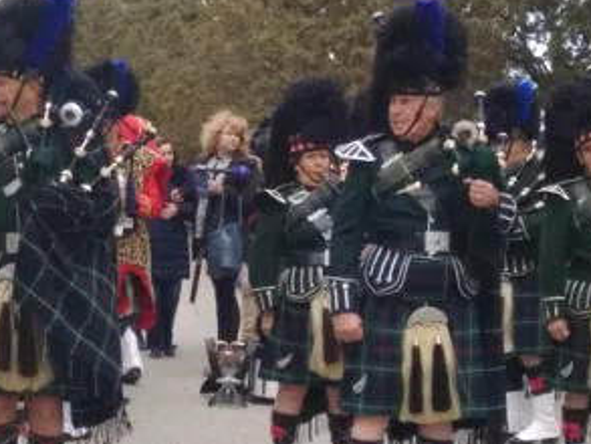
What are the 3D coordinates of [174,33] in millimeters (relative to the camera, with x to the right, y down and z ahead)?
(-3528, -5500, 43455)

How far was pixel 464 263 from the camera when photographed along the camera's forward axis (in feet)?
20.9

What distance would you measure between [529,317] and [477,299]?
2.46 m

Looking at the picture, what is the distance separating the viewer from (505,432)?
6.57m

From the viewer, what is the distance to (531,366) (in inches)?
357

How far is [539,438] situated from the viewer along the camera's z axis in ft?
30.2

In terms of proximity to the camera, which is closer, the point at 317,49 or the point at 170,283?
the point at 170,283

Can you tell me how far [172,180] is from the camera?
13.0 m

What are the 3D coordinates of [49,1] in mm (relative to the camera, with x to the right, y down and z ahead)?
(-1038, -934, 6259)

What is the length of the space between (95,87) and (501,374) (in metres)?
2.15

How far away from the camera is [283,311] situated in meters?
7.72

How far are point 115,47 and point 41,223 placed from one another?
40.4 meters

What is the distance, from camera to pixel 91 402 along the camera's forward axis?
6139mm

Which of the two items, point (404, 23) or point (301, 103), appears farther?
point (301, 103)

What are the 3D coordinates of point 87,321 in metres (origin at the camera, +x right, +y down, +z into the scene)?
(-0.84, 0.40, 6.00)

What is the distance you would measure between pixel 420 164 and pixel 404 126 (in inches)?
8.0

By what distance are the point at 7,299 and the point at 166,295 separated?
7.20 metres

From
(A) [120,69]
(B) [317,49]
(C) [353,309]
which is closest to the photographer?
(C) [353,309]

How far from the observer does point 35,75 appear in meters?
6.26

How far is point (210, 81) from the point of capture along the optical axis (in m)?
35.4

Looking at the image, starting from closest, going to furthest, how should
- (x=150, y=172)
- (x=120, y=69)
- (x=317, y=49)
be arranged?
(x=120, y=69) → (x=150, y=172) → (x=317, y=49)

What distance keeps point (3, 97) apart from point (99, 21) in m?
41.4

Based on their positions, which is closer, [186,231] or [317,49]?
[186,231]
